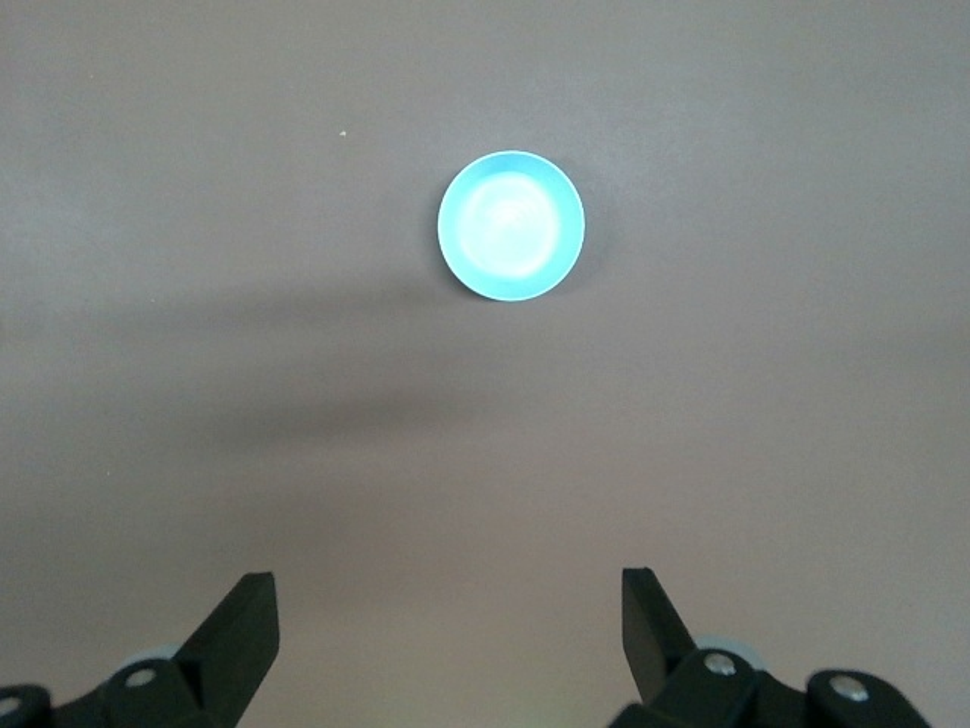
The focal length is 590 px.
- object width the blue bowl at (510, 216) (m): 0.123
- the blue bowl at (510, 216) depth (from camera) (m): 0.514
